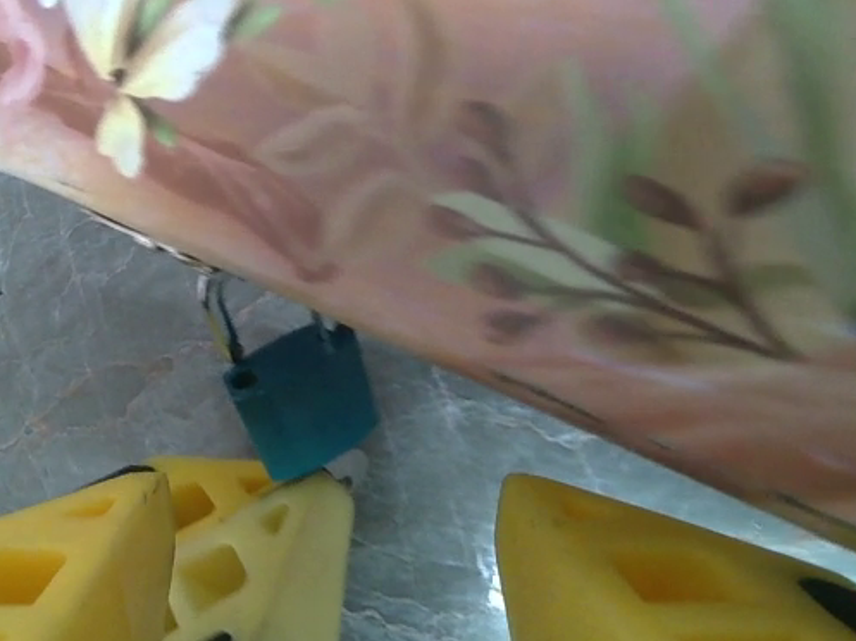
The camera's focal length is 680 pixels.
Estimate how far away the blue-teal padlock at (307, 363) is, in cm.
12.4
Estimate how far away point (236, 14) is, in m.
0.068
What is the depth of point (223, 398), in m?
0.183
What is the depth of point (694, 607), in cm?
5.9
